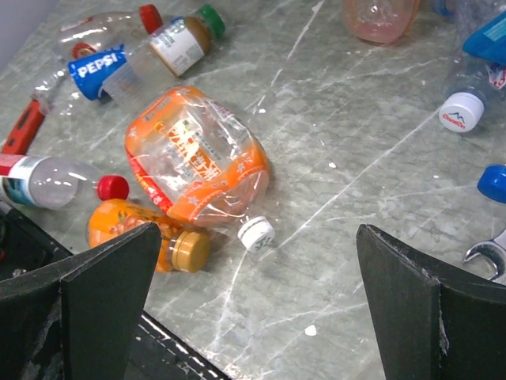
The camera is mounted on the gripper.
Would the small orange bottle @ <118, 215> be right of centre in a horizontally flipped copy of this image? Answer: Yes.
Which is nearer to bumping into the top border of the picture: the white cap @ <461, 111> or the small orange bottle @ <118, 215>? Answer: The white cap.
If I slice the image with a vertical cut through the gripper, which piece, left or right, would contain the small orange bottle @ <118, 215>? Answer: Left.
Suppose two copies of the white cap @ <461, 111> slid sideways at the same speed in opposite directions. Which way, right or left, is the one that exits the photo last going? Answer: Left.
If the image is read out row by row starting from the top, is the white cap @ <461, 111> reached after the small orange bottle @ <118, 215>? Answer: No.
